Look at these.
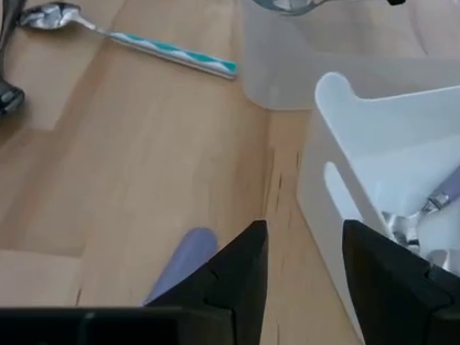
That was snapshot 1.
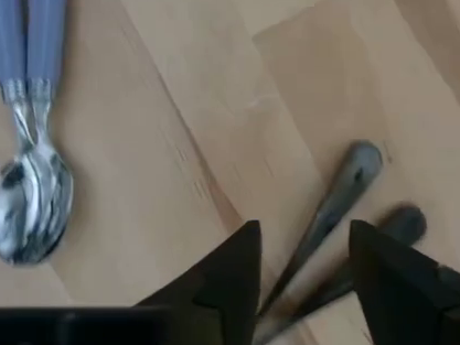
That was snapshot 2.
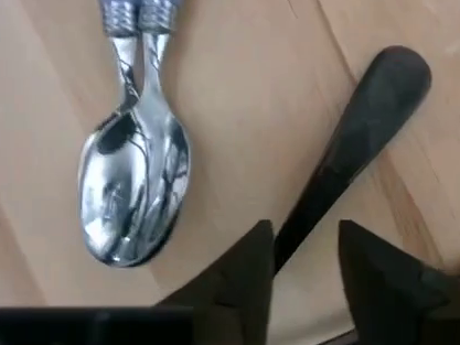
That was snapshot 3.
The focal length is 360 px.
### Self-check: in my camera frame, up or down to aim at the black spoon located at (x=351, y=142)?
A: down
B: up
B

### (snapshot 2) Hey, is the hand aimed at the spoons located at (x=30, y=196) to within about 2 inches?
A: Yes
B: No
B

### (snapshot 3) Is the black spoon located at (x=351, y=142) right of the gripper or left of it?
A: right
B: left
A

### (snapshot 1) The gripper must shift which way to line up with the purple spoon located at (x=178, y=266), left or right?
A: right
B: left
B

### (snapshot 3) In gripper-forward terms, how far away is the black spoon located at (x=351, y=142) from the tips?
0.3 inches

